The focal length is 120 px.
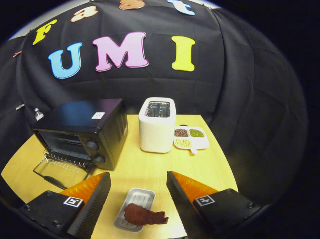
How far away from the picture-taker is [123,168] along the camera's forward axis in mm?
345

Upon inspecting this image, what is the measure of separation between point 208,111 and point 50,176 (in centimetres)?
112.4

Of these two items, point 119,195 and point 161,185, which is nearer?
point 119,195

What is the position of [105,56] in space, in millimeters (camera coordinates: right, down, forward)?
(-328, -490, 593)

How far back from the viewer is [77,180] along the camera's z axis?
10.43 inches

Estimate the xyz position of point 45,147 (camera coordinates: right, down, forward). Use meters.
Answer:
(-0.469, 0.127, 0.293)

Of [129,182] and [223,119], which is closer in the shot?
[129,182]

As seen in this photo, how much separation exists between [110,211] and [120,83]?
792mm

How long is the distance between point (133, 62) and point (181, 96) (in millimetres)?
418

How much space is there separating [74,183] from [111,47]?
852 mm

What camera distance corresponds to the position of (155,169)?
35.3 cm

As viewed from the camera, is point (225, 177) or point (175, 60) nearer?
point (225, 177)

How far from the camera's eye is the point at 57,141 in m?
0.369

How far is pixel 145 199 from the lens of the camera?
0.753 feet

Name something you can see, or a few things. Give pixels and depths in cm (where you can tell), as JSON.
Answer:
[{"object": "white divided dish", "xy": [192, 138], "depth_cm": 47.8}, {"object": "wooden table", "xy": [135, 164], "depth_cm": 36.6}, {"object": "food", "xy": [143, 214]}, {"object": "white slot toaster", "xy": [157, 126], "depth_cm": 37.2}, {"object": "small metal tray", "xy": [140, 198], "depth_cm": 23.3}, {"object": "toaster oven", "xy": [85, 131], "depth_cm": 24.0}]

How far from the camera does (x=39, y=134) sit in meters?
0.264

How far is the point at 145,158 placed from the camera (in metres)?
0.393

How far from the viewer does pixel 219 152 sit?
1.391 ft
